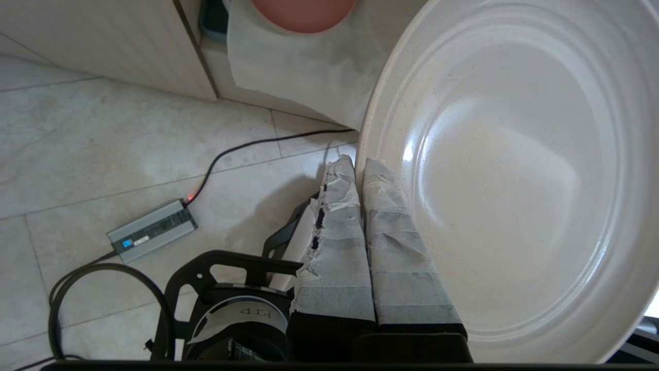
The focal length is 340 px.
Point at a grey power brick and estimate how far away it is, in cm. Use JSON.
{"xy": [166, 224], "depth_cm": 96.6}
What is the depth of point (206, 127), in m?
1.017
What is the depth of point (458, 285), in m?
0.174
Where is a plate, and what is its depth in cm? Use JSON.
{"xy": [511, 119], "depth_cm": 17.0}
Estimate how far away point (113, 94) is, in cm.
95.7
